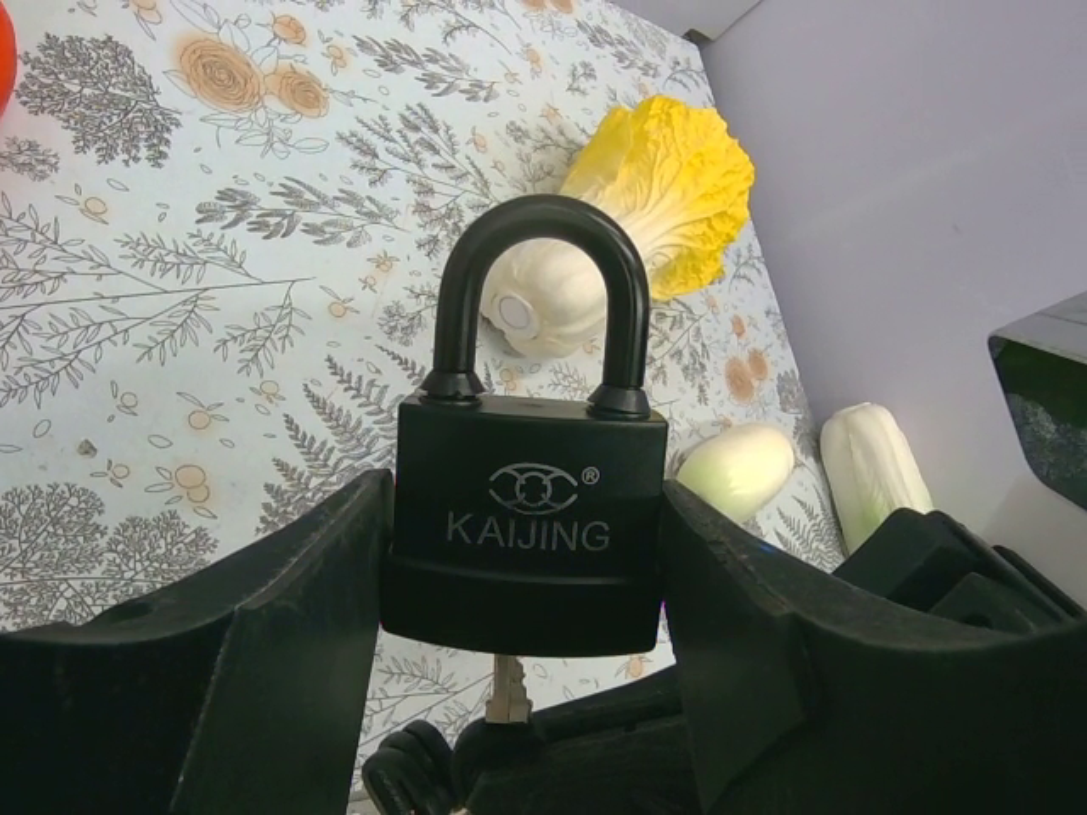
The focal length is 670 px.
A curtain is lowered over the photo from its top edge. Which of the shackle or the black padlock gets covered first?
=> The shackle
A scanner reads this picture one horizontal line at a time, beginning with the bottom line. Which of the black padlock or the shackle does it reach first?
=> The black padlock
